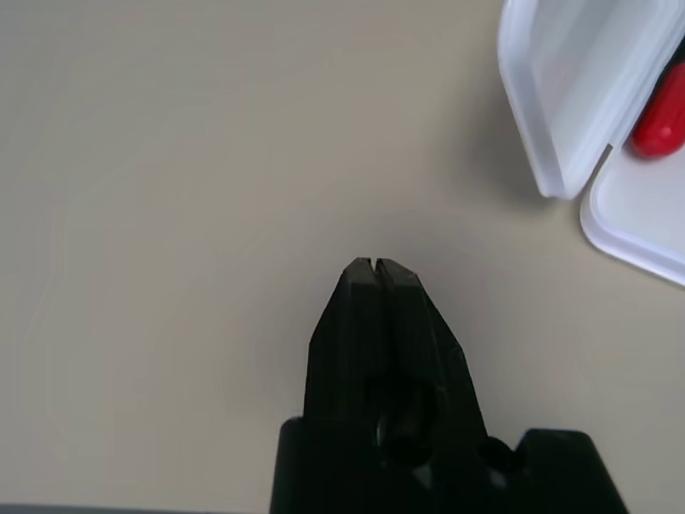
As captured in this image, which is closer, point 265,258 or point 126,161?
point 265,258

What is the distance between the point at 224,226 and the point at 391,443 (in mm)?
166

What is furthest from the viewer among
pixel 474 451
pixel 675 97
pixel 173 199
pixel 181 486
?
pixel 173 199

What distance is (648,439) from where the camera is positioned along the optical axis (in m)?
0.132

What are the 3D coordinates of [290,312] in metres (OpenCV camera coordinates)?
(-0.022, 0.023, 0.187)

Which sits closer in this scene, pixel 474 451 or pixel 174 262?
pixel 474 451

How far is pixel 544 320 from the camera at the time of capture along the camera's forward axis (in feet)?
0.497

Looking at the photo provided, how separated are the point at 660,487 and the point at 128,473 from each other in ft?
0.682

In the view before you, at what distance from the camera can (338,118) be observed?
0.202m

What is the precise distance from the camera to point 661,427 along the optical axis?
0.132 m

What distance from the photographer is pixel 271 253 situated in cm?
19.7

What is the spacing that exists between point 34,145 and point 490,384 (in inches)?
12.44

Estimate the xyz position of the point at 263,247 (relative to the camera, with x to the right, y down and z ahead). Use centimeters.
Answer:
(-3.6, -0.5, 19.9)

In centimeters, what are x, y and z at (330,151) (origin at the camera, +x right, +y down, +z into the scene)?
(-0.5, -5.1, 20.0)

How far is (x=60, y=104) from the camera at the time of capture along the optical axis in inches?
11.20

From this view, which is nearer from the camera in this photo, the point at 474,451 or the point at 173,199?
the point at 474,451

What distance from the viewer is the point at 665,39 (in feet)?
0.502

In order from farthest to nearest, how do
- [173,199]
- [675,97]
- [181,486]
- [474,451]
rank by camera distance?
[173,199], [181,486], [675,97], [474,451]

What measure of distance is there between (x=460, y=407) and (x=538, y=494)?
0.052ft

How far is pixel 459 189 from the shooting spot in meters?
0.174

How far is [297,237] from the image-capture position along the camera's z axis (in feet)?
0.639

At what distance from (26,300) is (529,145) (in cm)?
27.5

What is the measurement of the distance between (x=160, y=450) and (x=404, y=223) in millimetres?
150
